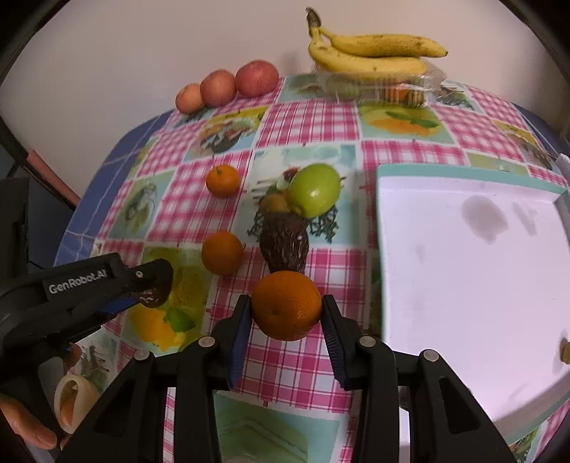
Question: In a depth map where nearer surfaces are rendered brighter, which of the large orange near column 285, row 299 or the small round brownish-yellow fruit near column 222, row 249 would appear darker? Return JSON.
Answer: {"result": "the small round brownish-yellow fruit"}

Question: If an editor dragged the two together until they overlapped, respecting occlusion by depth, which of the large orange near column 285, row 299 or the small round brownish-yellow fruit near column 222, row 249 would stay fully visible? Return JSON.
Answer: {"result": "the large orange"}

